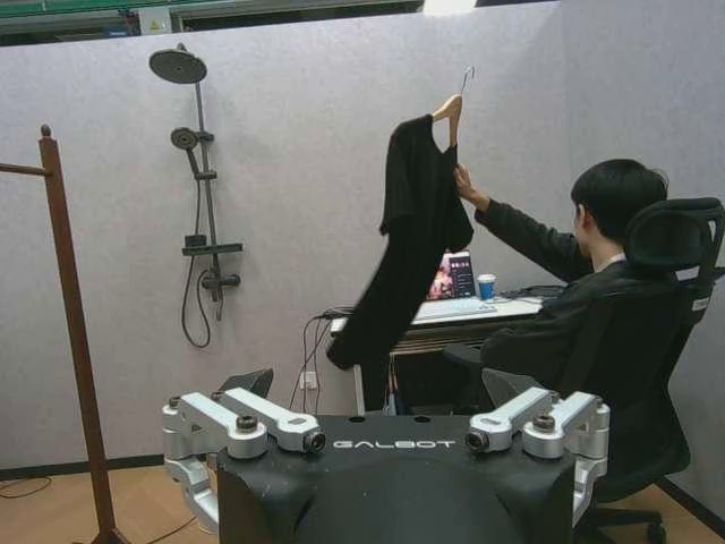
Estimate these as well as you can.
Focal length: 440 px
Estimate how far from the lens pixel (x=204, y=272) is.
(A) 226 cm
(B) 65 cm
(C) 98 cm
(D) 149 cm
A
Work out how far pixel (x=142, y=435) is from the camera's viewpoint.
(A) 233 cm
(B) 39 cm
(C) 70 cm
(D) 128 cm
A
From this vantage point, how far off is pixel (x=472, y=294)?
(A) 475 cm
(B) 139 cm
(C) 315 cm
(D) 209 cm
D
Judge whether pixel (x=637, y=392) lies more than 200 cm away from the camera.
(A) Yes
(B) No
B
